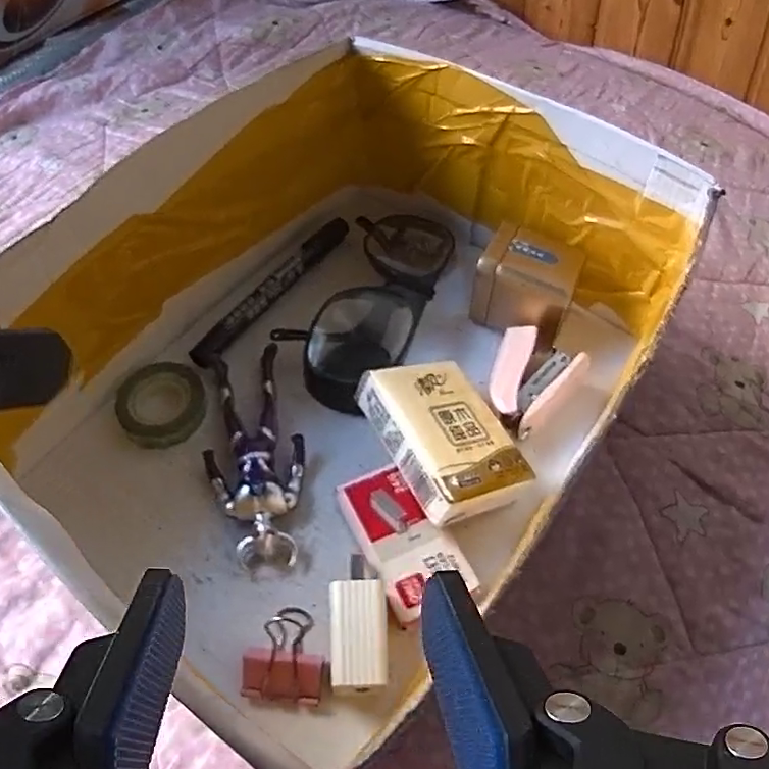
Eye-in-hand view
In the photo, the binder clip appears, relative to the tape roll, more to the right.
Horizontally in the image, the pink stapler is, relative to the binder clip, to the right.
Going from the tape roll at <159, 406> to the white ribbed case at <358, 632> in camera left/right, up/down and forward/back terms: 9.6 cm right, 9.2 cm down and 8.0 cm back.
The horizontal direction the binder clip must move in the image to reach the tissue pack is right.
